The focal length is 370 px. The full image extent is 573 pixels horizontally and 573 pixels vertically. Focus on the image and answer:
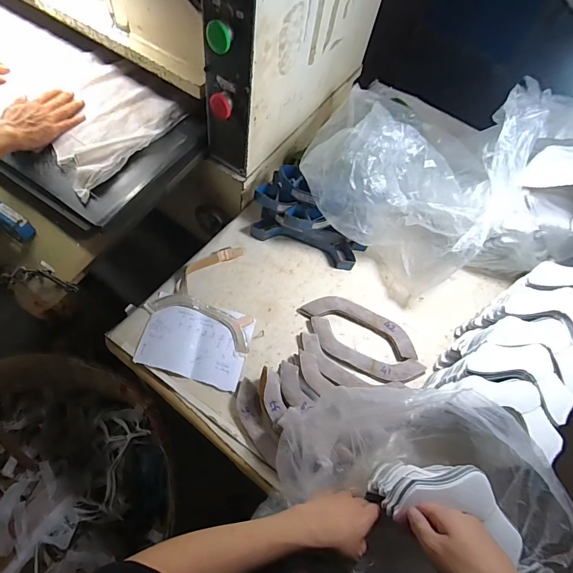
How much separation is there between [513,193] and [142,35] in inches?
28.87

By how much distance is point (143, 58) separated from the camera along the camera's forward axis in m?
0.710

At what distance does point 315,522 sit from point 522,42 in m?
1.810

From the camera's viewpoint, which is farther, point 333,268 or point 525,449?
point 333,268

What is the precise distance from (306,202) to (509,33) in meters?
1.374

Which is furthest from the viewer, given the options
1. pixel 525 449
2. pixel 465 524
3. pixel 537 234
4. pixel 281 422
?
pixel 537 234

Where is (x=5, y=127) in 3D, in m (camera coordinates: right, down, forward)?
(-0.500, -0.279, 0.625)

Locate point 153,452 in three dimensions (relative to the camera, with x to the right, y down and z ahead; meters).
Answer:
(-0.352, 0.439, 0.887)

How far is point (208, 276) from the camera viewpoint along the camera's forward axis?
2.551ft

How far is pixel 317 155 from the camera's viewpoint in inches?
29.85

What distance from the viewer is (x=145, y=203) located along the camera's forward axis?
2.289 feet

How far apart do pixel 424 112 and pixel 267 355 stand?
0.797 meters

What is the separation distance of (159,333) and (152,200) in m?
0.257

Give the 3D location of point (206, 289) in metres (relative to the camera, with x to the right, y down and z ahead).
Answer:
(-0.174, 0.010, 0.762)

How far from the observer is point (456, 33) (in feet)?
5.860

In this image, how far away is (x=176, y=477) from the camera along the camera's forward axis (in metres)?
0.830

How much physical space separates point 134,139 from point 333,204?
0.401 m

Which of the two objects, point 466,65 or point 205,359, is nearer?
point 205,359

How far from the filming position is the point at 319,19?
0.713 m

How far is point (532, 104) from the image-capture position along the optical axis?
722 mm

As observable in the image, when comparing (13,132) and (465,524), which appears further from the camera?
(13,132)

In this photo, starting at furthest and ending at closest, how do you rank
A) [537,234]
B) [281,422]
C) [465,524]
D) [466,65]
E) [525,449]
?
1. [466,65]
2. [537,234]
3. [281,422]
4. [525,449]
5. [465,524]

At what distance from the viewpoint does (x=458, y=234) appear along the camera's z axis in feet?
2.286
